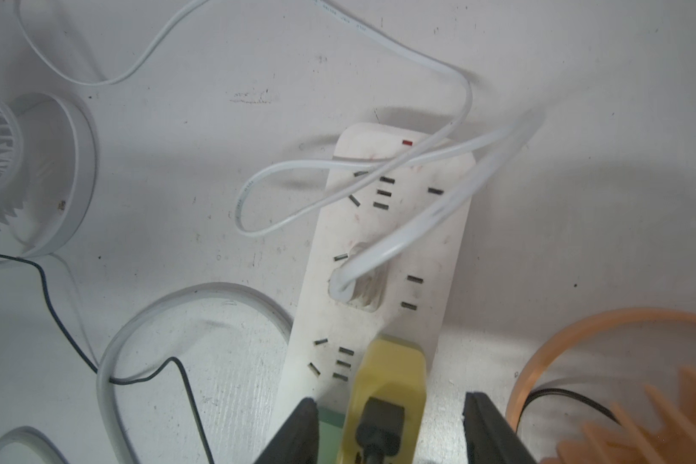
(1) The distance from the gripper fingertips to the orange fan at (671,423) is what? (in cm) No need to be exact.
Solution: 14
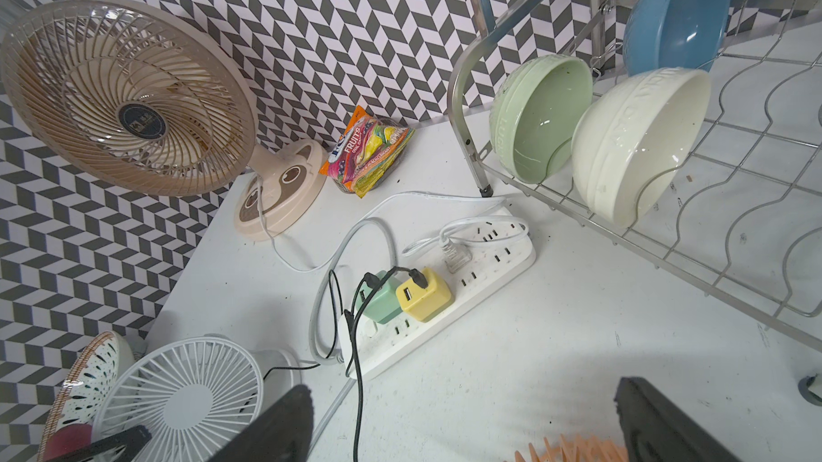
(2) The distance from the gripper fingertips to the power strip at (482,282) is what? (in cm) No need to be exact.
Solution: 22
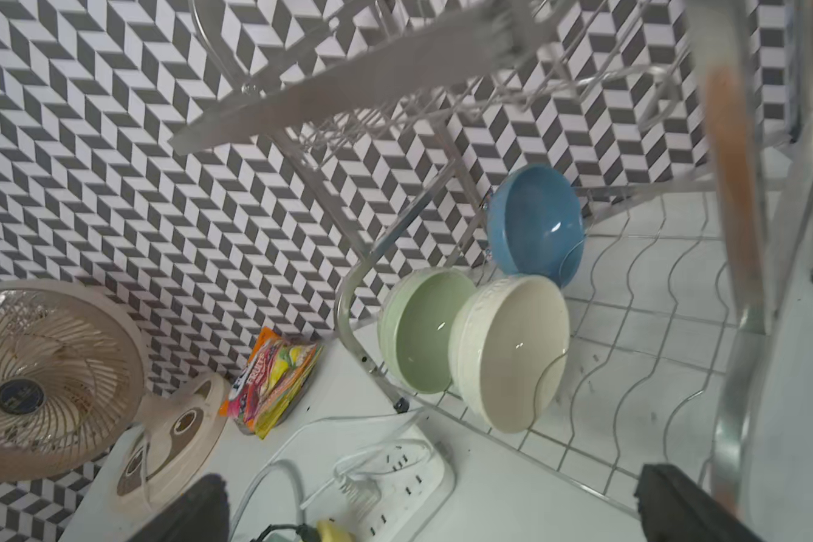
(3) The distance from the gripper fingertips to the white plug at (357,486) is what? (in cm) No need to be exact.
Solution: 35
